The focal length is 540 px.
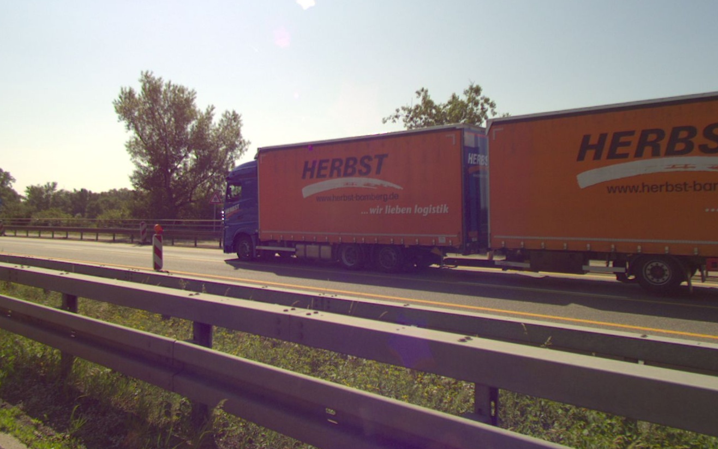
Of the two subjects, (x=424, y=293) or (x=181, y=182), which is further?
(x=181, y=182)

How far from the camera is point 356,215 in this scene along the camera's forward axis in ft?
54.0

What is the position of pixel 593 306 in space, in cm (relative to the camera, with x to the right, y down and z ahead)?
(457, 154, 1112)

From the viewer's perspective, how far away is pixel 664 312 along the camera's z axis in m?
10.9

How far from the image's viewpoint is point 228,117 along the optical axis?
137 feet

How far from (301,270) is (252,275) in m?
2.04

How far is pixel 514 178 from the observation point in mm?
13880

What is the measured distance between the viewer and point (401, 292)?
13070 mm

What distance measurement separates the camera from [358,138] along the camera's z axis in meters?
16.3

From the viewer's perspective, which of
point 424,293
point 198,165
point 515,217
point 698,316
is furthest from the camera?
point 198,165

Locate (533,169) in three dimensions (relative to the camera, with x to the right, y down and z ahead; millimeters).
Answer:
(4683, -1442, 15038)

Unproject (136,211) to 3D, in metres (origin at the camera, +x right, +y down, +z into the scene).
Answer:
(-16.67, -0.91, 39.60)

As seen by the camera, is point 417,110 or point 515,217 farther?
point 417,110

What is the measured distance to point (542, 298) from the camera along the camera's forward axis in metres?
12.2

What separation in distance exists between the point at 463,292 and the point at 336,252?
207 inches

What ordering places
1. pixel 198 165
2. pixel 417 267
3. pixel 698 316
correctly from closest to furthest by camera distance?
pixel 698 316 → pixel 417 267 → pixel 198 165

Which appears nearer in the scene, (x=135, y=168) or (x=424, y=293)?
(x=424, y=293)

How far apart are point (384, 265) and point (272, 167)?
214 inches

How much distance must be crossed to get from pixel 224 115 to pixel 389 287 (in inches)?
1245

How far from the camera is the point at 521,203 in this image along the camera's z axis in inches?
563

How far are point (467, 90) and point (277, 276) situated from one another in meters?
15.9

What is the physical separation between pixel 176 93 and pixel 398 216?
1169 inches

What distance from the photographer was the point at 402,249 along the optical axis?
15.7m
